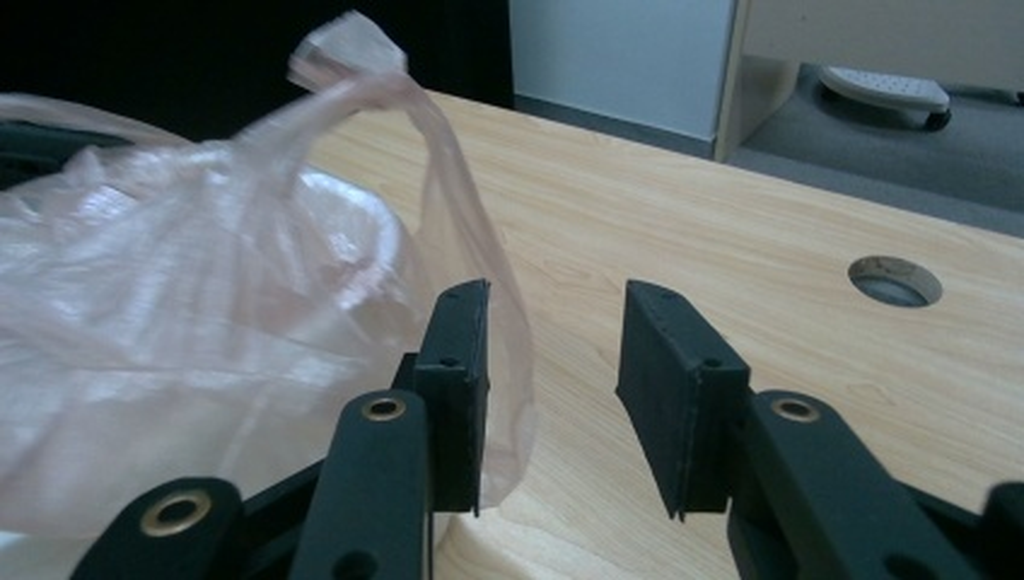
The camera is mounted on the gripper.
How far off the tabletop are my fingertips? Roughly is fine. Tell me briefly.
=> The tool tip's height over the tabletop is 16 centimeters.
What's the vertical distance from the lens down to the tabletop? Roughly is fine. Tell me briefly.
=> The lens's height over the tabletop is 24 centimeters.
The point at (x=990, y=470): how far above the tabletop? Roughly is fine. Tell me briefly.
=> The point at (x=990, y=470) is 0 centimeters above the tabletop.
